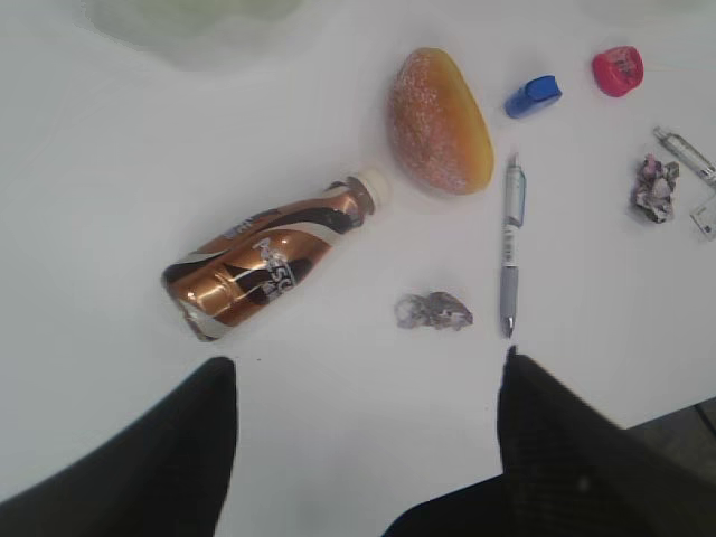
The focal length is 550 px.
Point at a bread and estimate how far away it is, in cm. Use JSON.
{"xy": [441, 142], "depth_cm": 38.4}
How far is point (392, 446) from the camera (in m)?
0.405
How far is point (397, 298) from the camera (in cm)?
42.2
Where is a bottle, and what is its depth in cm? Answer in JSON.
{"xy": [227, 280], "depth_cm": 34.3}
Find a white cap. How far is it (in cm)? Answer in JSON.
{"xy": [378, 189], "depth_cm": 39.3}
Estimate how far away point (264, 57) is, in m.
0.435
